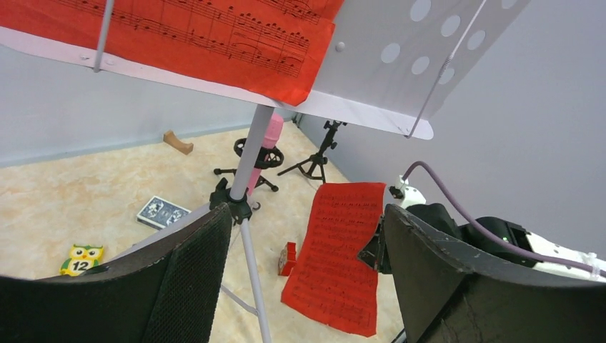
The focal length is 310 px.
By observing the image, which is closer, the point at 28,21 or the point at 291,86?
the point at 28,21

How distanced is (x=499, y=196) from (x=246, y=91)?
722mm

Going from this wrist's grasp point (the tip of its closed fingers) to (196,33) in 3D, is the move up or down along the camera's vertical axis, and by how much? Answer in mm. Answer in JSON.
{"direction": "up", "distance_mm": 113}

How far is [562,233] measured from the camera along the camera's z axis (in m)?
0.667

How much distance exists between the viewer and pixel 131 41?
199 mm

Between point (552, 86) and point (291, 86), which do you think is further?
point (552, 86)

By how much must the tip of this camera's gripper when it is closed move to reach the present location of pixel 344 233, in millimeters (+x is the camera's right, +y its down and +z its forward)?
(73, 104, 466)

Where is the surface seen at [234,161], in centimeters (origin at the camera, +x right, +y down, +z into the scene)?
(-20.6, -2.9, 85.8)

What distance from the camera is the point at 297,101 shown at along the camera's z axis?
250mm

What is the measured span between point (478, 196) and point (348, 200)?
38.2 centimetres

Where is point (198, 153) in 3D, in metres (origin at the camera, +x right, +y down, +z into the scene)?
(-0.295, -0.049, 0.827)

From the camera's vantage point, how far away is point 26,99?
576 millimetres

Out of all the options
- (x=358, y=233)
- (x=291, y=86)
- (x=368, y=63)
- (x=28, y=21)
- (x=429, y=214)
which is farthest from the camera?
(x=358, y=233)

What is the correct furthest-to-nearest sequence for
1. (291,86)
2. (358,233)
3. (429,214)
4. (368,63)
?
(358,233)
(429,214)
(368,63)
(291,86)

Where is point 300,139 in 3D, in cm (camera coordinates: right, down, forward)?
(-2.6, -10.8, 105.3)

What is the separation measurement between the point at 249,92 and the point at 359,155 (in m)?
0.796

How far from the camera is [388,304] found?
2.328 ft

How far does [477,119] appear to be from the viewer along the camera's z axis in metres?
0.735

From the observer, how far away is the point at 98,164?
687mm

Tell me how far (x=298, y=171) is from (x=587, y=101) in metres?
0.675

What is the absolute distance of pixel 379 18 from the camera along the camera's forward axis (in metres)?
0.257

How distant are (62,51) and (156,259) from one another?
177mm

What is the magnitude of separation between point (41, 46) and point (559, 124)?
31.79 inches

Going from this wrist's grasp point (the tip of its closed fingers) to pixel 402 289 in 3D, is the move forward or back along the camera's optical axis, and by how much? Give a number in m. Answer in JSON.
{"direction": "back", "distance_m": 0.029}

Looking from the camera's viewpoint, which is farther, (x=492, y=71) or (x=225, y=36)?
(x=492, y=71)

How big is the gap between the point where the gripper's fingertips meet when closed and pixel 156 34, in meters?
0.157

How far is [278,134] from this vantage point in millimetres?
564
